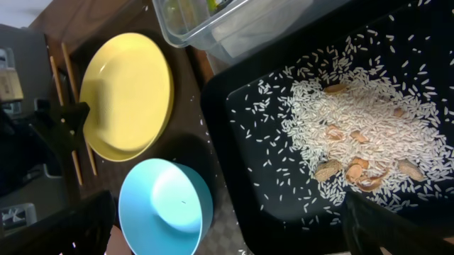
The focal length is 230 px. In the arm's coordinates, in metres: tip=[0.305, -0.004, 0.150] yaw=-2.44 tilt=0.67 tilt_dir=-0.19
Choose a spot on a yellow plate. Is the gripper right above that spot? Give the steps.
Yellow plate: pixel (126, 91)
Spot straight below the gripper: (293, 172)
Gap right in the picture ≈ -0.239 m
Gap up in the picture ≈ 0.105 m
Picture right, in the arm's axes = (cos(yaw), sin(yaw)) = (cos(-2.44), sin(-2.44)) = (-0.764, -0.645)
Picture up, in the arm's axes = (-sin(yaw), cos(yaw)) = (0.645, -0.764)
Move = gap right × picture right + gap up × picture up = -0.239 × (-0.764, -0.645) + 0.105 × (0.645, -0.764) = (0.250, 0.074) m
Goal = tip + move = (0.305, -0.004) + (0.250, 0.074) = (0.555, 0.070) m
Distance to move = √(0.250² + 0.074²) = 0.261 m
Lined up (within 0.02 m)? 0.261 ≥ 0.02, so no
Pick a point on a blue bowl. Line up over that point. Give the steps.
Blue bowl: pixel (166, 202)
Spot straight below the gripper: (293, 172)
Gap right in the picture ≈ -0.161 m
Gap up in the picture ≈ -0.048 m
Picture right, in the arm's axes = (cos(yaw), sin(yaw)) = (cos(-2.44), sin(-2.44)) = (-0.764, -0.645)
Picture up, in the arm's axes = (-sin(yaw), cos(yaw)) = (0.645, -0.764)
Move = gap right × picture right + gap up × picture up = -0.161 × (-0.764, -0.645) + (-0.048) × (0.645, -0.764) = (0.092, 0.141) m
Goal = tip + move = (0.305, -0.004) + (0.092, 0.141) = (0.397, 0.137) m
Distance to move = √(0.092² + 0.141²) = 0.168 m
Already lined up (within 0.02 m)? 0.168 ≥ 0.02, so no
